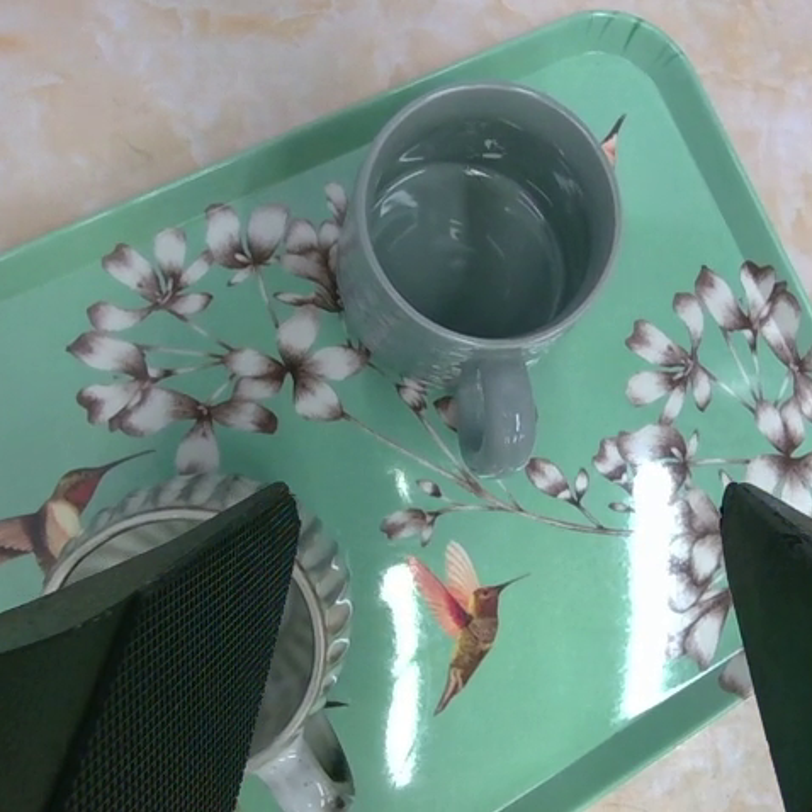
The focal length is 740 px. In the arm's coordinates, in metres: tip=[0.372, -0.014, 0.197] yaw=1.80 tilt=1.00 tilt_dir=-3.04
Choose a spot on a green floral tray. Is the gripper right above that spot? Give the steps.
Green floral tray: pixel (143, 335)
Going straight down, the gripper lands at: (428, 497)
Offset right in the image ≈ -0.116 m
Offset up in the image ≈ 0.065 m
Image right, in the arm's axes = (cos(yaw), sin(yaw)) = (cos(1.80), sin(1.80)) = (-0.227, 0.974)
Image up, in the arm's axes = (-sin(yaw), cos(yaw)) = (-0.974, -0.227)
Move = offset right × image right + offset up × image up = -0.116 × (-0.227, 0.974) + 0.065 × (-0.974, -0.227) = (-0.037, -0.128) m
New position = tip + move = (0.372, -0.014) + (-0.037, -0.128) = (0.335, -0.142) m
Distance to move = √((-0.037)² + (-0.128)²) = 0.133 m
Lined up (within 0.02 m)? 0.133 ≥ 0.02, so no
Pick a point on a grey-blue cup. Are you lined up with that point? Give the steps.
Grey-blue cup: pixel (483, 211)
Going straight down, the gripper lands at: (428, 497)
Offset right in the image ≈ 0.021 m
Offset up in the image ≈ 0.125 m
Image right, in the arm's axes = (cos(yaw), sin(yaw)) = (cos(1.80), sin(1.80)) = (-0.227, 0.974)
Image up, in the arm's axes = (-sin(yaw), cos(yaw)) = (-0.974, -0.227)
Move = offset right × image right + offset up × image up = 0.021 × (-0.227, 0.974) + 0.125 × (-0.974, -0.227) = (-0.127, -0.008) m
New position = tip + move = (0.372, -0.014) + (-0.127, -0.008) = (0.245, -0.022) m
Distance to move = √((-0.127)² + (-0.008)²) = 0.127 m
Lined up (within 0.02 m)? 0.127 ≥ 0.02, so no
